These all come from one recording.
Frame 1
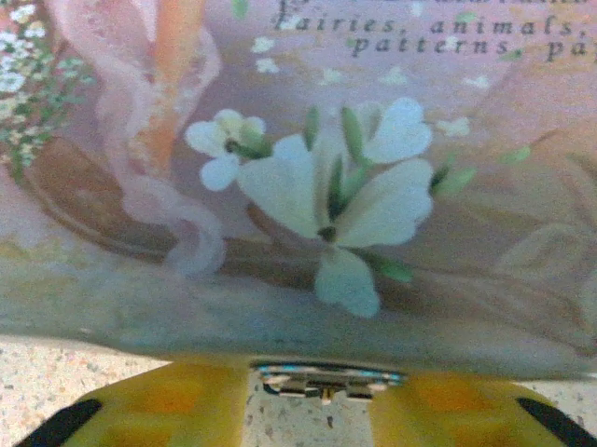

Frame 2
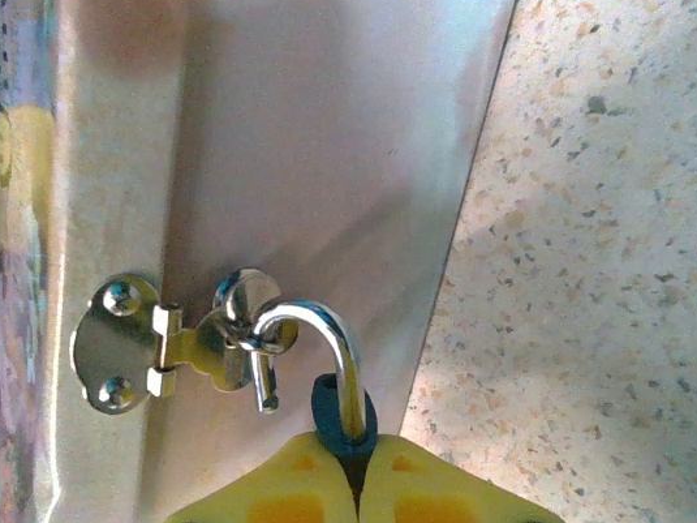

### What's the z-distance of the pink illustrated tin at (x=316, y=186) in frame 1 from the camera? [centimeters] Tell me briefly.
Approximately 5.4 cm.

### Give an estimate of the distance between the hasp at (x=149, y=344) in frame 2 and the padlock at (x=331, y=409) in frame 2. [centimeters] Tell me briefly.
Estimated: 3.3 cm.

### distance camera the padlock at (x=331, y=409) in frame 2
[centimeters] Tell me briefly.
Roughly 9.0 cm.

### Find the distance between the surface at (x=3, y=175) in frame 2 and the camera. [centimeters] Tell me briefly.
It's about 12.5 cm away.

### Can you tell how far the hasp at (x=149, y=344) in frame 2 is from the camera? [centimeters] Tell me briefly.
Looks like 7.9 cm.

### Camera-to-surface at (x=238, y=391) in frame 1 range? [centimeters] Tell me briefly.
Looks like 8.6 cm.

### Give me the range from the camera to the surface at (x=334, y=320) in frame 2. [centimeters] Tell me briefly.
It's about 8.2 cm away.

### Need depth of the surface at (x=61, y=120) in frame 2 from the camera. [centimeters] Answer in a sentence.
The camera is 6.9 cm from the surface at (x=61, y=120) in frame 2.

